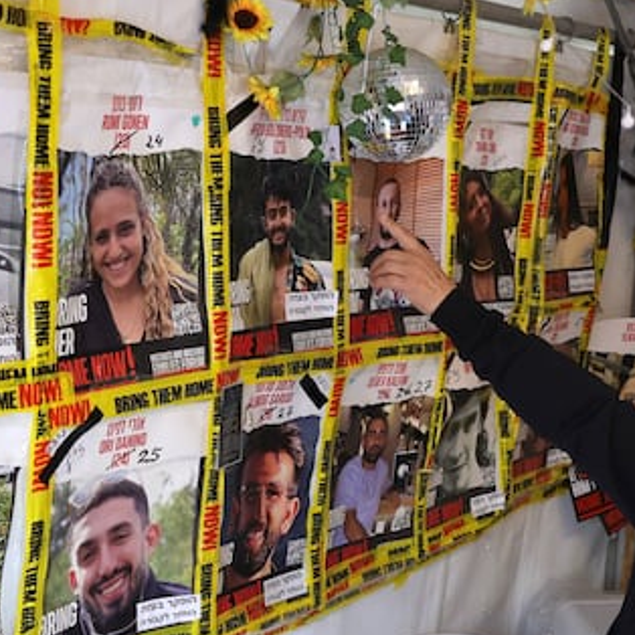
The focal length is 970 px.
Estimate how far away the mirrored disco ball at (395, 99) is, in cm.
161.5
